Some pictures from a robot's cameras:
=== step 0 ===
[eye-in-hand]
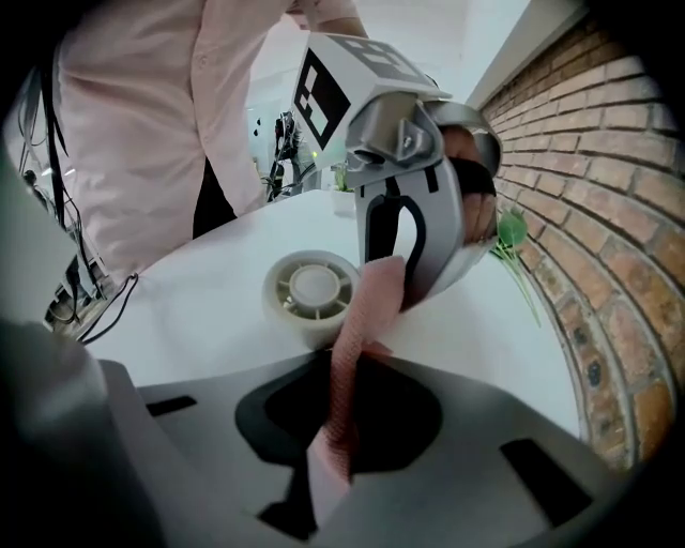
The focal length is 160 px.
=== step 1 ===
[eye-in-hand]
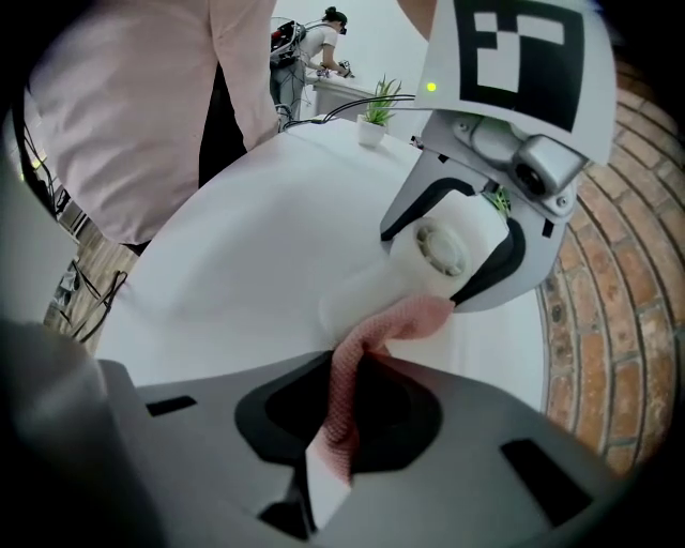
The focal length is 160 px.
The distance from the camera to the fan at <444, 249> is 4.9 inches.
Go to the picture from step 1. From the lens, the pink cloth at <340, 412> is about 2.9 inches away.
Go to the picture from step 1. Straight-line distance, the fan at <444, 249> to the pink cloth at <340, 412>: 5.6 inches.
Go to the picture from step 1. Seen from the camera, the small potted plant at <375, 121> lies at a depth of 8.9 inches.
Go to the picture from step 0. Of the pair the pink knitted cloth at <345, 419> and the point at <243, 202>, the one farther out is the point at <243, 202>.
